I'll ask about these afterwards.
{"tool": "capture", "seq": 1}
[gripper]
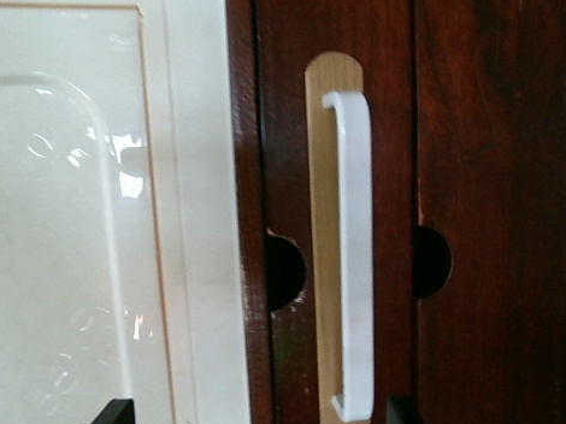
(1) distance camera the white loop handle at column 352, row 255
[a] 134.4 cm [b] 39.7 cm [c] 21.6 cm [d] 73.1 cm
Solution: [c] 21.6 cm
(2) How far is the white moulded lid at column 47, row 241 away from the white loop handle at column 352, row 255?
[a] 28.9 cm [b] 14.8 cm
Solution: [b] 14.8 cm
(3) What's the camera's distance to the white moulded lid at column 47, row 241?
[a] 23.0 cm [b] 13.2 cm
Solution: [a] 23.0 cm
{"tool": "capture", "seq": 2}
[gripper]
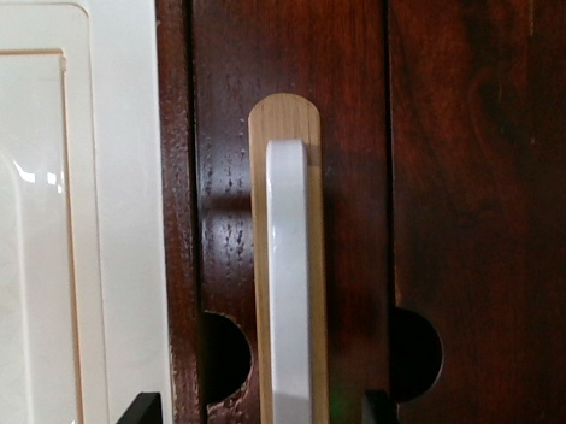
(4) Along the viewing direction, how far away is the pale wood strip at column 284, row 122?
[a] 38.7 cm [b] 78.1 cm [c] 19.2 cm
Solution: [c] 19.2 cm
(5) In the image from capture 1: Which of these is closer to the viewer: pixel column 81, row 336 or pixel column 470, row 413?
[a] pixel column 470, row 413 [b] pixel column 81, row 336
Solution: [b] pixel column 81, row 336
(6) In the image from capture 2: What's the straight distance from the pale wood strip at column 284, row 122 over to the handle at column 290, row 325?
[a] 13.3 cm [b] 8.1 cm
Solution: [b] 8.1 cm
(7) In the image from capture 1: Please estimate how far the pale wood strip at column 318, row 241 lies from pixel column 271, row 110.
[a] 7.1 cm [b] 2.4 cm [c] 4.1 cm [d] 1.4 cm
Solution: [a] 7.1 cm
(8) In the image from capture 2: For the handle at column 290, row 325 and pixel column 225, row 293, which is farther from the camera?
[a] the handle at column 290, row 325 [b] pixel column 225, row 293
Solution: [b] pixel column 225, row 293
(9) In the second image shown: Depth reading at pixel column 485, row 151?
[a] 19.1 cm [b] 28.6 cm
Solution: [a] 19.1 cm
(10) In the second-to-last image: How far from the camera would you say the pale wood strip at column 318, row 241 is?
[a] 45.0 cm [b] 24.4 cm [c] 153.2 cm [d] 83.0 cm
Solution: [b] 24.4 cm
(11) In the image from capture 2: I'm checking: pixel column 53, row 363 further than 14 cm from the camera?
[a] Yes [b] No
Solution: [a] Yes
